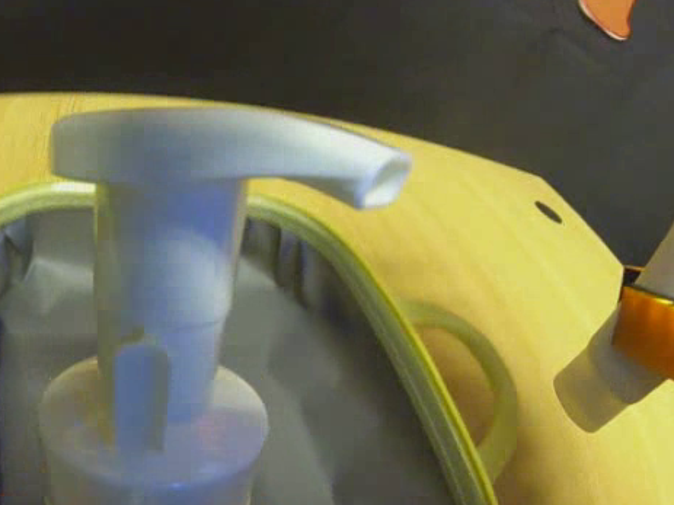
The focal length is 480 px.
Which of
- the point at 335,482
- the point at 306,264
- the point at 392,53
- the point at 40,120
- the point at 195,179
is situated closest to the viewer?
the point at 195,179

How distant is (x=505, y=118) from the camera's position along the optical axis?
707 millimetres

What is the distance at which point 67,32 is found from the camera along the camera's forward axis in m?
0.388

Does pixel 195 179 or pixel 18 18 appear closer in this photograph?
pixel 195 179

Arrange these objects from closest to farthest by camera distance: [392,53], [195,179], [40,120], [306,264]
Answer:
[195,179] → [306,264] → [40,120] → [392,53]

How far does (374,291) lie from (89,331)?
15.6 cm

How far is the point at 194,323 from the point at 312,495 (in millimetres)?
164

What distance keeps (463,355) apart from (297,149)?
12.73 inches

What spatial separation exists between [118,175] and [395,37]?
586 millimetres

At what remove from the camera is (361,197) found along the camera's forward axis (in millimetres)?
74

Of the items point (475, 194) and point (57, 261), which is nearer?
point (57, 261)

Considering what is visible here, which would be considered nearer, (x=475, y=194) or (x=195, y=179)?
(x=195, y=179)

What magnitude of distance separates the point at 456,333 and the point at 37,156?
15.40 inches

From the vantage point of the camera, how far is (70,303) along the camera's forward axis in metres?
0.227

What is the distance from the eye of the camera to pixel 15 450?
0.467 feet

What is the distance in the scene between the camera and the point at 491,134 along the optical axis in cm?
73.9

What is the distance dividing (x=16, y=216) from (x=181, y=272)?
7.49 inches

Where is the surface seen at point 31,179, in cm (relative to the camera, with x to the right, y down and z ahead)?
(-23.4, -7.7, 31.1)

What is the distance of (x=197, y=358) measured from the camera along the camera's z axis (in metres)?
0.075

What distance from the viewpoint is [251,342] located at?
0.820 feet

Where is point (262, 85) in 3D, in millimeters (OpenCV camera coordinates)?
(-73, -238, 551)

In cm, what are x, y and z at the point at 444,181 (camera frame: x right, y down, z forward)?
(15.2, -11.0, 61.8)

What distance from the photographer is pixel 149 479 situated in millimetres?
67
